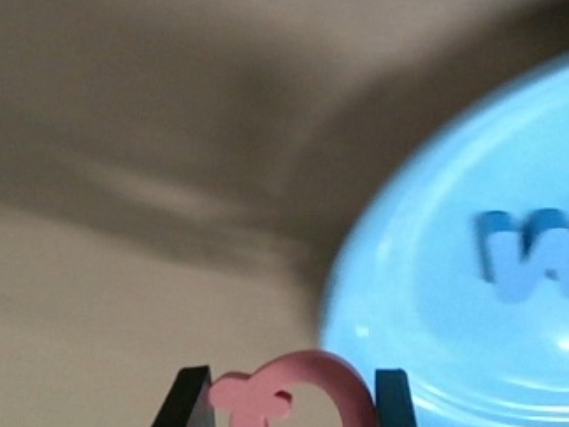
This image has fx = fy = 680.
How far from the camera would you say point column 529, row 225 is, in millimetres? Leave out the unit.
190

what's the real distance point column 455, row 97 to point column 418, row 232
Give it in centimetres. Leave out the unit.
4.2

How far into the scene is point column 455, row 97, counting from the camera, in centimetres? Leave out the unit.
16.7

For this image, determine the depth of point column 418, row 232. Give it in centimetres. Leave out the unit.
19.0

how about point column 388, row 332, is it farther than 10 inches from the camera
no

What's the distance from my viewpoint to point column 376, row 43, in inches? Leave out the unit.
6.2

